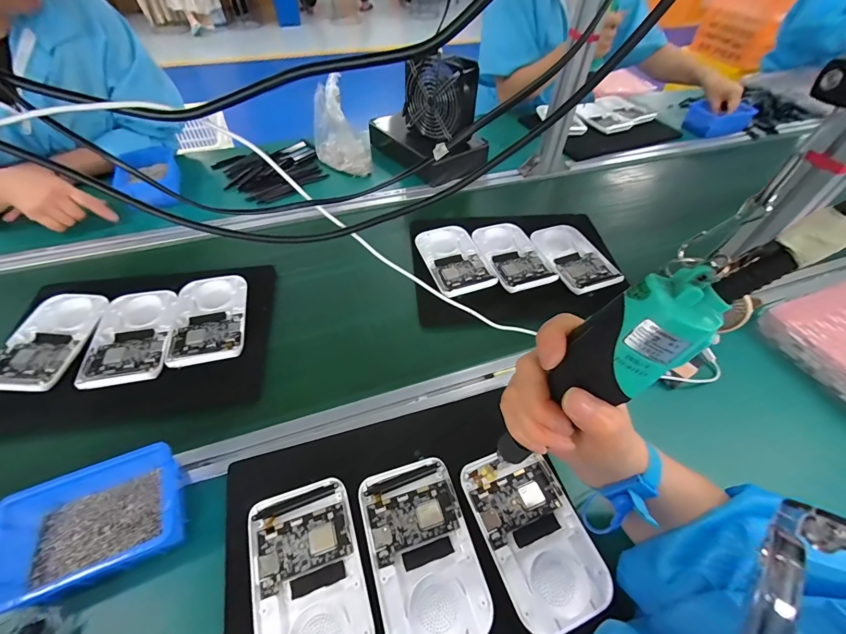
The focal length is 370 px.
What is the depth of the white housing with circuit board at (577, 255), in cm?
62.5
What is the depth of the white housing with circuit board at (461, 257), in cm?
61.6
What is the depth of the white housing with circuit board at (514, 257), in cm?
62.8
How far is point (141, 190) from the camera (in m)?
0.696
